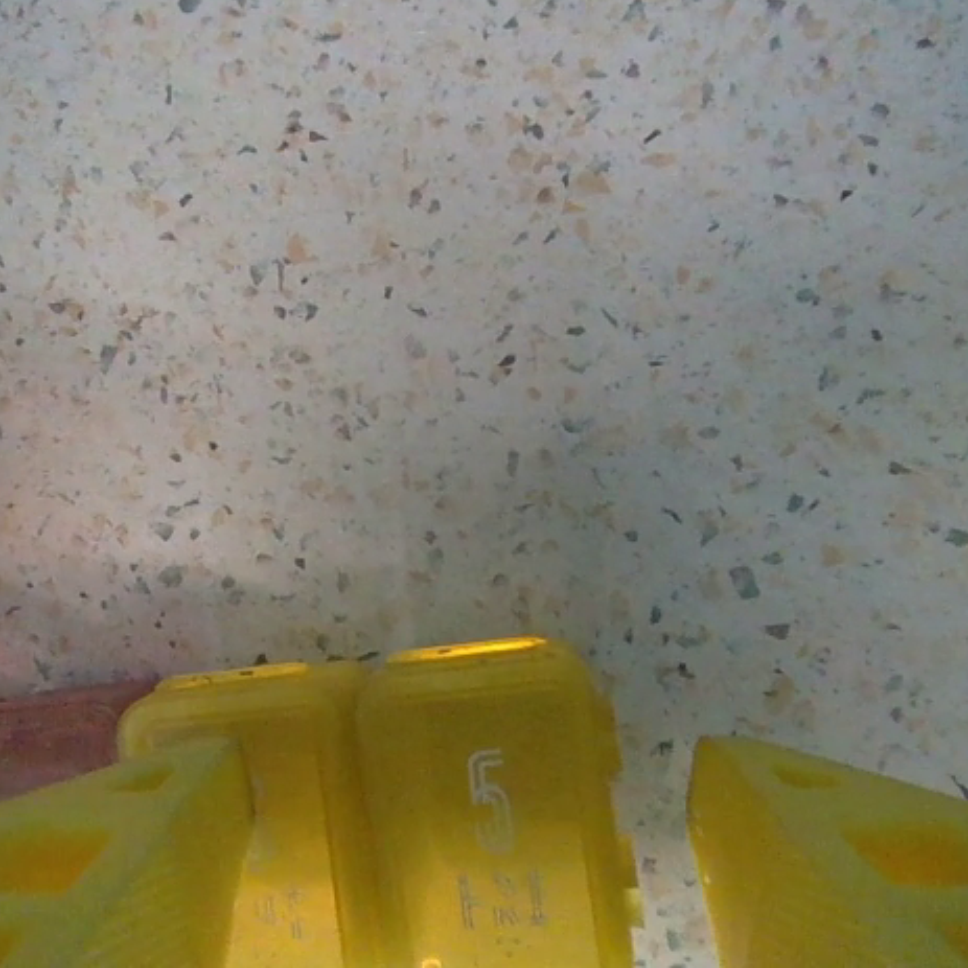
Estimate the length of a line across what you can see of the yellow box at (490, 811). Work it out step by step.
Real span ≈ 2.7 cm
Opposite edges: (375, 825), (610, 798)
Span in the image = √((610 − 375)² + (825 − 798)²) = 237 px
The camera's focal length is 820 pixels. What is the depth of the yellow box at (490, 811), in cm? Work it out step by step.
Depth = focal length × real span ÷ span in the image = 820 × 2.7 ÷ 237 = 9.3 cm
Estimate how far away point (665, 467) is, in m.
0.114
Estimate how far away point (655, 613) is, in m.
0.113
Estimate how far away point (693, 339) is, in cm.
11.4
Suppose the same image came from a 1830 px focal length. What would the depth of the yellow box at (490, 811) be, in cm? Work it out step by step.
Depth = focal length × real span ÷ span in the image = 1830 × 2.7 ÷ 237 = 20.8 cm
